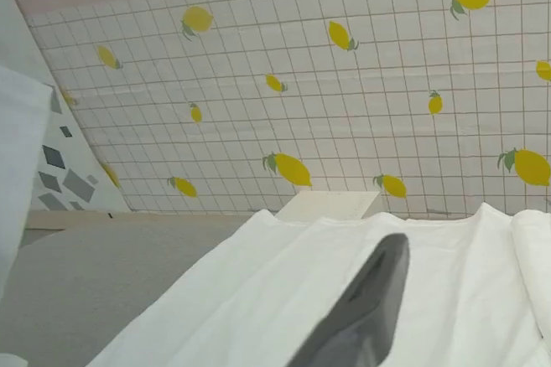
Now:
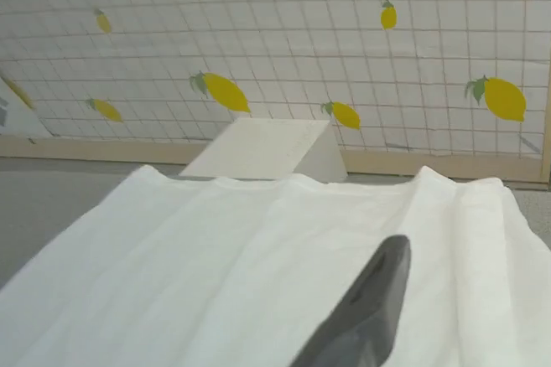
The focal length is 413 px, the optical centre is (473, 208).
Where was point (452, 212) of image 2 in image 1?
[510, 232]
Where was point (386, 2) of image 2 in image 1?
[433, 92]
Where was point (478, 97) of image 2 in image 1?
[509, 166]
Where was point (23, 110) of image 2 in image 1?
[110, 188]
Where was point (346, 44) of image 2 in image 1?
[399, 126]
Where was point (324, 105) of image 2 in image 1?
[376, 178]
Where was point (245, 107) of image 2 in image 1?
[307, 182]
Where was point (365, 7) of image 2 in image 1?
[416, 97]
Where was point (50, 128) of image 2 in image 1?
[130, 204]
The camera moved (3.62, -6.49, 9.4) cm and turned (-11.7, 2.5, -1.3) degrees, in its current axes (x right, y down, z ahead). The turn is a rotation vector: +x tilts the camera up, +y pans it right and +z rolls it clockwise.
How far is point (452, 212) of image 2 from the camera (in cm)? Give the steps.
Match in image 1: (510, 232)
Lens distortion: small
Corrected for the turn = (510, 232) rotated by (11.7, -2.5, 1.3) degrees = (492, 148)
Shift in y = 148 - 212 = -64 px
Pixels from centre = 148 - 208 = -60 px
Depth = (focal length * move down - pixels from centre * move ahead) / shift = (413 * (-6.49) - (-60) * 9.4) / (-64) = (-2680.37 - (-564)) / (-64) = -2116.37 / (-64) = 33.1 cm
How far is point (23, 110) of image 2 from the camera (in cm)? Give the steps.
Match in image 1: (110, 188)
Lens distortion: too large to triangulate
Depth by eye: about 98.9 cm
